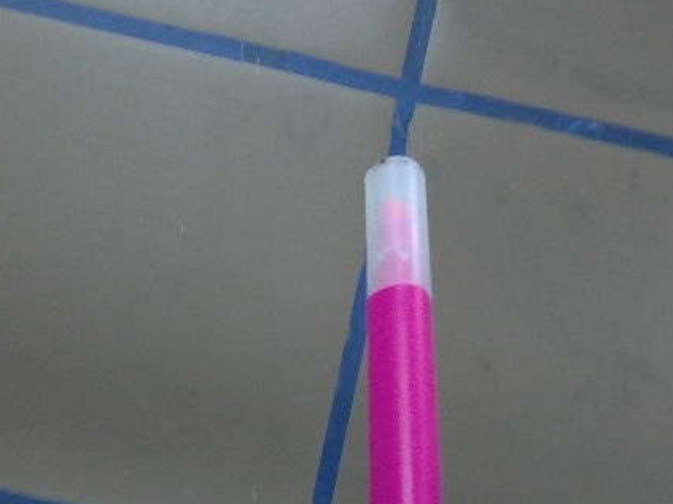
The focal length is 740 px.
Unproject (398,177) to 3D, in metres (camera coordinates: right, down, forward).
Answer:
(0.016, -0.019, 0.193)

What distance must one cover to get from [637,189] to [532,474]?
0.499 feet

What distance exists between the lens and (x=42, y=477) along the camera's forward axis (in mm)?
360

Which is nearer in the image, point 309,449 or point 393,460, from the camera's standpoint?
point 393,460

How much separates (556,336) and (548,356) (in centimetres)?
1.1

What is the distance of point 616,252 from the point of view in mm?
371

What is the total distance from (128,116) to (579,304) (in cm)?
24.3

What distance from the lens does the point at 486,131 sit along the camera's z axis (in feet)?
1.228

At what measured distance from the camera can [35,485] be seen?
1.180 ft

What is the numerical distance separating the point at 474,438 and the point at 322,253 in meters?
0.120

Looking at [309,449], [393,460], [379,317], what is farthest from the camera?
[309,449]

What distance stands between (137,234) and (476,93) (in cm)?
18.3

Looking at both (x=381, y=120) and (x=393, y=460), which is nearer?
(x=393, y=460)

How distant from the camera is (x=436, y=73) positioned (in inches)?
14.81

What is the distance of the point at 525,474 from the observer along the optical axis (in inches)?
14.27

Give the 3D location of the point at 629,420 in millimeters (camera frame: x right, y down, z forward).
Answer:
(147, 84, 365)

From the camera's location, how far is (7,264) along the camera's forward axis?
0.367 meters

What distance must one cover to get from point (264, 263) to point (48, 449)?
0.462 ft

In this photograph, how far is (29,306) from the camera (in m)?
0.366

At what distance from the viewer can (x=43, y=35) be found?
1.232 feet

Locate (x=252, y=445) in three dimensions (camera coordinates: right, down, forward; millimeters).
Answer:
(-42, 96, 362)

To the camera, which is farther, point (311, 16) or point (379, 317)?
point (311, 16)

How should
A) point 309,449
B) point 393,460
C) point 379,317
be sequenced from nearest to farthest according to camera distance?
point 393,460 → point 379,317 → point 309,449
